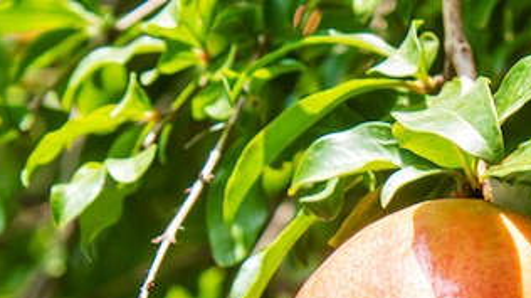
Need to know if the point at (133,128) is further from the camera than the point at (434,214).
Yes.
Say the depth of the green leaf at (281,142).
Roughly 0.553 meters.
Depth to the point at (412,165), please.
Roughly 0.509 meters.
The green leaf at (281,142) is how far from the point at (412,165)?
Roughly 0.056 meters.
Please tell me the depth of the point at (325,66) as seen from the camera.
Roughly 0.662 meters.
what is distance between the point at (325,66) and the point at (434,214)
Roughly 0.179 meters.
